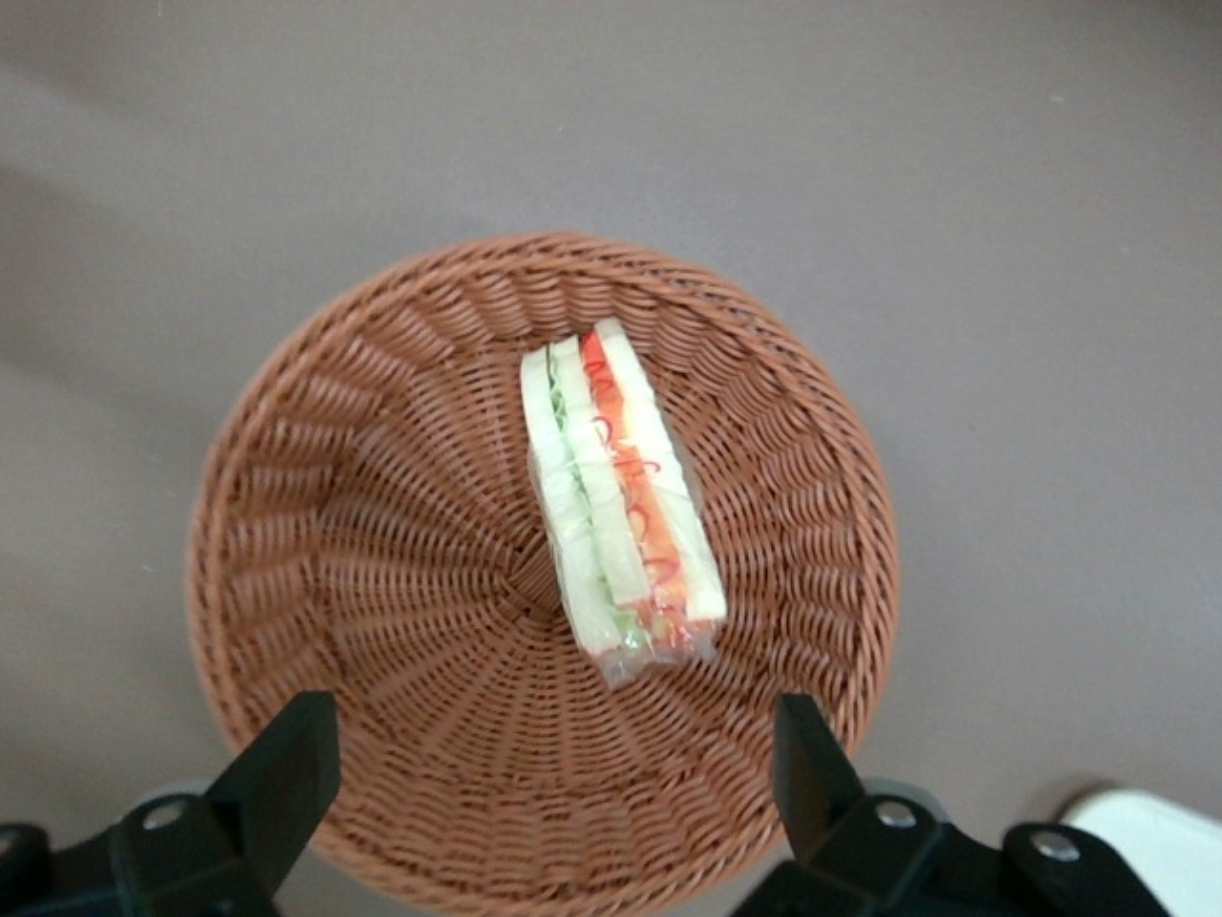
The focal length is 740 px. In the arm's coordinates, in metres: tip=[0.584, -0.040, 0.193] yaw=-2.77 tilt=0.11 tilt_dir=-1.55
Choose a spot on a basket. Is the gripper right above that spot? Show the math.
Basket: at (371, 558)
Where the gripper would land: (569, 610)
Gap right in the image ≈ -0.093 m
Gap up in the image ≈ 0.000 m
Image right, in the arm's axes = (cos(yaw), sin(yaw)) = (cos(-2.77), sin(-2.77)) = (-0.932, -0.363)
Image up, in the arm's axes = (-sin(yaw), cos(yaw)) = (0.363, -0.932)
Move = gap right * image right + gap up * image up = -0.093 * (-0.932, -0.363) + 0.000 * (0.363, -0.932) = (0.087, 0.034) m
New position = tip + move = (0.584, -0.040) + (0.087, 0.034) = (0.671, -0.006) m
Length of the move = sqrt(0.087^2 + 0.034^2) = 0.093 m
Lined up (within 0.02 m)? 0.093 >= 0.02, so no
